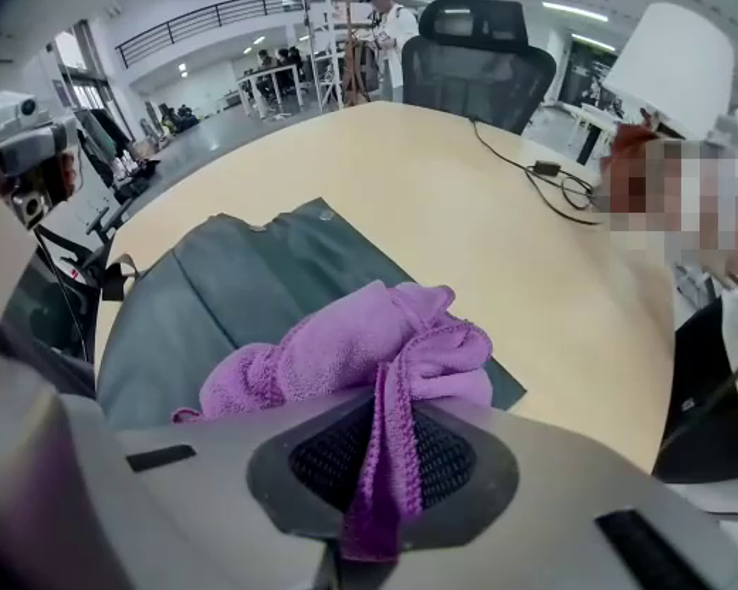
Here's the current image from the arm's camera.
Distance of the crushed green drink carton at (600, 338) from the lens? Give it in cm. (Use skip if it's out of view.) skip
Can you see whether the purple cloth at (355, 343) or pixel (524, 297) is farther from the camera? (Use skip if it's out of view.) pixel (524, 297)
